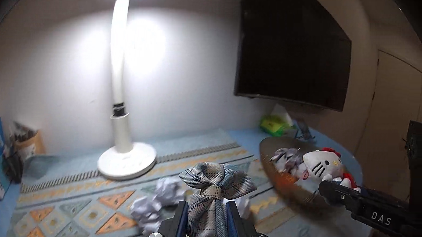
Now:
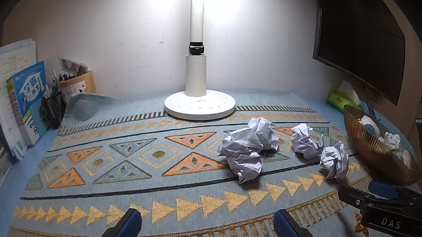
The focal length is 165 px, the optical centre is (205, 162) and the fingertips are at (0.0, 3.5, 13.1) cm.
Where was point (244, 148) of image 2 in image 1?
[142, 214]
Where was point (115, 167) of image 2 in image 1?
[65, 226]
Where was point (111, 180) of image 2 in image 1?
out of view
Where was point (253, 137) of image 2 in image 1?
[149, 204]
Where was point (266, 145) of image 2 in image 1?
[169, 202]
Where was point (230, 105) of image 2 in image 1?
[149, 161]
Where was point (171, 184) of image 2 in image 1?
out of view
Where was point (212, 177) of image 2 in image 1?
[128, 234]
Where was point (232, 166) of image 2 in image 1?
[140, 225]
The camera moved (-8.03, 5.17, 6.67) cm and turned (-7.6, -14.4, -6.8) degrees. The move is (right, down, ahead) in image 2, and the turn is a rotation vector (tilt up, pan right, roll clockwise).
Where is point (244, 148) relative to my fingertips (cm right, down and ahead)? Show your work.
In image 1: (142, 214)
Lens distortion: too large to triangulate
Depth by eye ≈ 17.7 cm
Right of the camera = (x − centre x) × depth / focal length = (244 − 205) × 17.7 / 165 = 4.2 cm
Down from the camera = (y − centre y) × depth / focal length = (148 − 162) × 17.7 / 165 = -1.5 cm
Offset = (right, down, depth) − fingertips = (4.2, -1.5, 17.7) − (0.0, 3.5, 13.1) = (4.2, -5.0, 4.6) cm
Between the fingers? no
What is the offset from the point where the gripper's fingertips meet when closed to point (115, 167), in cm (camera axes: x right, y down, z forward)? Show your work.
In image 1: (65, 226)
Lens distortion: too large to triangulate
Depth by eye ≈ 20.2 cm
Right of the camera ≈ -12.3 cm
Down from the camera ≈ 0.6 cm
Offset = (right, down, depth) − fingertips = (-12.3, 0.6, 20.2) − (0.0, 3.5, 13.1) = (-12.3, -2.9, 7.1) cm
Between the fingers? no
